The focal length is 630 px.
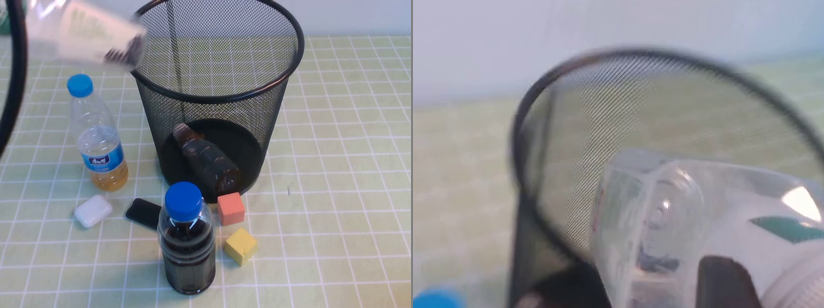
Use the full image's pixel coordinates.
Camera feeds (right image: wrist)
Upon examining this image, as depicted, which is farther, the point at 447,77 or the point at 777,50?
the point at 777,50

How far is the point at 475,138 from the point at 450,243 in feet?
0.50

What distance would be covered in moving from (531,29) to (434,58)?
118mm

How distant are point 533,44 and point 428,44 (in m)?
0.12

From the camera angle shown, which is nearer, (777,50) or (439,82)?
(439,82)

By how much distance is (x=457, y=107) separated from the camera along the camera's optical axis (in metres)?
0.78

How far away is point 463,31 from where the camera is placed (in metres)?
0.72

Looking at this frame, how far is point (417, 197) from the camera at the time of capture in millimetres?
671

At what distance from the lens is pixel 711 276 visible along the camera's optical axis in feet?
0.34

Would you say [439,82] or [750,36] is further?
[750,36]

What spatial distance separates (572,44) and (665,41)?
0.13 meters

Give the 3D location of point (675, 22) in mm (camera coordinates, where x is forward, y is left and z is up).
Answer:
(838, -75, 174)

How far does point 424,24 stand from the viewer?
69.7cm

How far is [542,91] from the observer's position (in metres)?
0.43

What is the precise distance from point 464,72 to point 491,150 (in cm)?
10.4

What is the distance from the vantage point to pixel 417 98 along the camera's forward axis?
2.508ft

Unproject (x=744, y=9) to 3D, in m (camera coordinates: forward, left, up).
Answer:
(0.870, -0.172, 0.198)

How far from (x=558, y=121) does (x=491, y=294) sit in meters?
0.23

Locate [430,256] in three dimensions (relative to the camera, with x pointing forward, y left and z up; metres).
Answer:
(0.623, 0.186, -0.102)

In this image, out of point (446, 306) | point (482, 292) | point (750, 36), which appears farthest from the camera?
point (750, 36)

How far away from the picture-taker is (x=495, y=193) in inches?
27.42

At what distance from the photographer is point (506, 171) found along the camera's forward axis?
2.361 feet

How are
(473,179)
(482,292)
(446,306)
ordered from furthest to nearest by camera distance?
(473,179)
(482,292)
(446,306)
